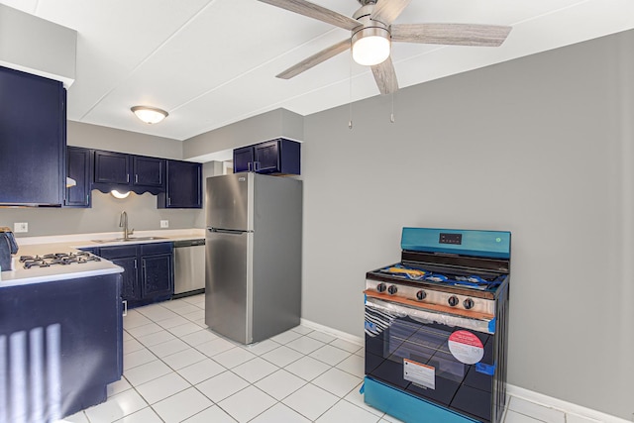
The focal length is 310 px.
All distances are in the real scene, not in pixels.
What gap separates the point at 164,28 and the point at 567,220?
280cm

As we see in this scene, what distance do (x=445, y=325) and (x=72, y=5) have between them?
2.70 m

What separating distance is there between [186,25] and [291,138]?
1.66 metres

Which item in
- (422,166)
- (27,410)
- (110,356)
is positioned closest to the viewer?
(27,410)

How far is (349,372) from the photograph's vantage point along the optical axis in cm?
250

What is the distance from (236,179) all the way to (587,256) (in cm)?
283

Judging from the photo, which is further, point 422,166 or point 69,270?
point 422,166

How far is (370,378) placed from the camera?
2.06 m

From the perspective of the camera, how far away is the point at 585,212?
194cm

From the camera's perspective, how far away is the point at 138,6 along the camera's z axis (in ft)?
5.47

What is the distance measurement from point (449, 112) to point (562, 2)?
37.1 inches

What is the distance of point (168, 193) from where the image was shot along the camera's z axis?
4680 millimetres

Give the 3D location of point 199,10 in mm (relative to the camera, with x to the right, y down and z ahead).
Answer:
(-647, -1109, 1700)

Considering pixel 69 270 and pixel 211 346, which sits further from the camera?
pixel 211 346

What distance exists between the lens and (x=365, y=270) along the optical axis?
9.77ft

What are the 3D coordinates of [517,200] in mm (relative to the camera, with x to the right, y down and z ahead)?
(1417, -77, 2178)

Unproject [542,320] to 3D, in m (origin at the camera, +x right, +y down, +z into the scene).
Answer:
(1.53, 0.74, 2.09)

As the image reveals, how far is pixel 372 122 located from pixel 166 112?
2.29 m

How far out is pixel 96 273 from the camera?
81.9 inches

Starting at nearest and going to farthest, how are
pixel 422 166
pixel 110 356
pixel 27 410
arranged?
pixel 27 410 < pixel 110 356 < pixel 422 166

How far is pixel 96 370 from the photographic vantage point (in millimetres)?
2066

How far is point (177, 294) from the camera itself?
443 cm

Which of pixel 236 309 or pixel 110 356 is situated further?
pixel 236 309
